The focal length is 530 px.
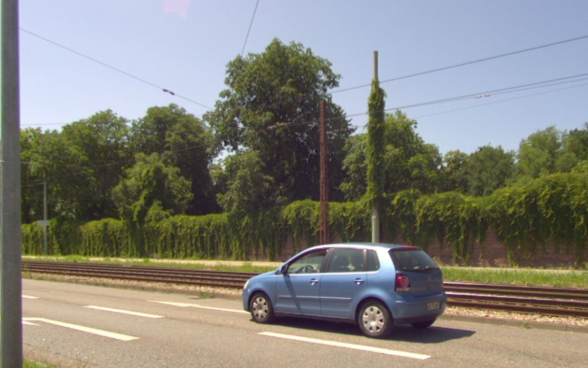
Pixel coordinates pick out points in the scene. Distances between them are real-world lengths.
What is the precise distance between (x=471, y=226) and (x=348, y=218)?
21.1 ft

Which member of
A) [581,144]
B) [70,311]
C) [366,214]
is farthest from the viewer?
[581,144]

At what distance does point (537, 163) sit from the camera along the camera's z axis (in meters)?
64.0

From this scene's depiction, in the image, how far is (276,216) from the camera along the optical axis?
30.6 metres

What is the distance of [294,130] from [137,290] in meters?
19.5

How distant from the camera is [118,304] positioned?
1245cm

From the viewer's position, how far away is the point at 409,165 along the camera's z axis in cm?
2908

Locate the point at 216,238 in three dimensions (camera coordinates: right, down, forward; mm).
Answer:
(-5072, 3451, 34167)

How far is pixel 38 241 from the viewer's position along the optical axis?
51.5 metres

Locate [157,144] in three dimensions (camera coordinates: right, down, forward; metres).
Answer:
(-13.49, -3.74, 52.74)

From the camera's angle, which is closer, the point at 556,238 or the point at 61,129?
the point at 556,238

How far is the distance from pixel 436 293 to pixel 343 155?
95.5 feet

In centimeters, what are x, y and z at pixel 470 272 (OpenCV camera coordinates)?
(240, 116, 707)

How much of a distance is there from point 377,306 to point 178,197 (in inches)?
1529

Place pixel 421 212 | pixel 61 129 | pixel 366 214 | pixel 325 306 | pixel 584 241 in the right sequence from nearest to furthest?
1. pixel 325 306
2. pixel 584 241
3. pixel 421 212
4. pixel 366 214
5. pixel 61 129

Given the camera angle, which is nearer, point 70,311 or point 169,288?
point 70,311

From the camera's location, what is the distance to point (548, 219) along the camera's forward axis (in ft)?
68.6

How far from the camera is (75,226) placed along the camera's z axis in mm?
46988

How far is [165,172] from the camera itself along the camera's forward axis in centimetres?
4641

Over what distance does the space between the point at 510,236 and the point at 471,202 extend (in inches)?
87.6

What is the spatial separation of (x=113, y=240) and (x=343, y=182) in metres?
20.8

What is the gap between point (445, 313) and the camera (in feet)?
23.1

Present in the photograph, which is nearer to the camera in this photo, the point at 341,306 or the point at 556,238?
the point at 341,306
